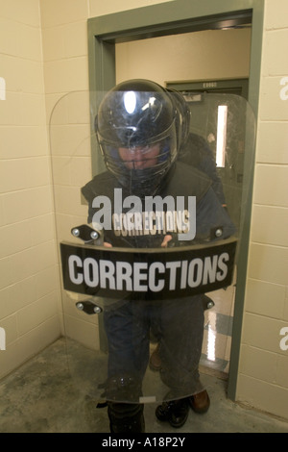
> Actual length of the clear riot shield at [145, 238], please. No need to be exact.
About 909 mm, I think.
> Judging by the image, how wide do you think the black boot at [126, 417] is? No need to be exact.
My estimate is 124 mm.
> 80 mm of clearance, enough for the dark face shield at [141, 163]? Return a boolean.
false
